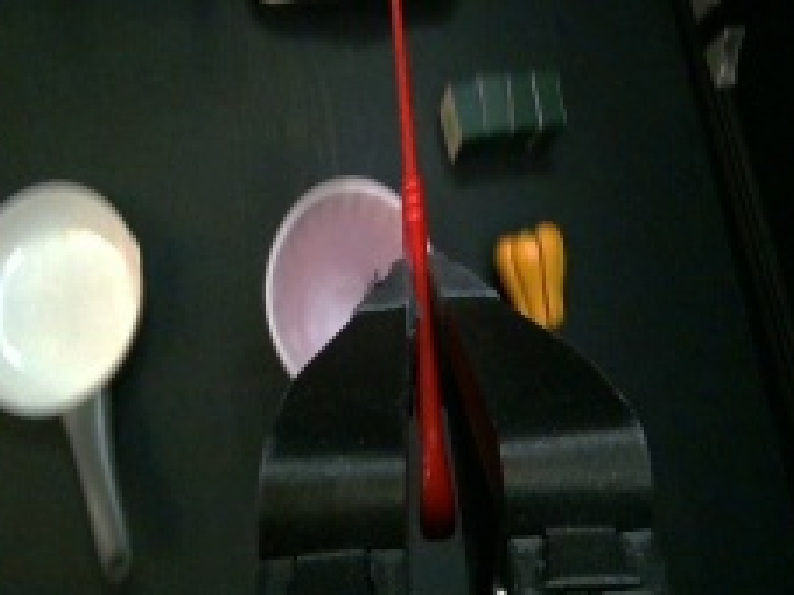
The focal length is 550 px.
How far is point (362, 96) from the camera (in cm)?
42.8
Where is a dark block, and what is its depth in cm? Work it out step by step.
Pixel: (508, 113)
Edge pixels: (442, 124), (562, 97)
Size in the image = √((562 − 442)² + (124 − 97)²) = 123 px
True size ≈ 9.4 cm
Distance = focal length × true size ÷ size in the image = 550 × 9.4 ÷ 123 = 42.0 cm
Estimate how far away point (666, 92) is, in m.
0.48
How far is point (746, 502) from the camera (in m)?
0.43
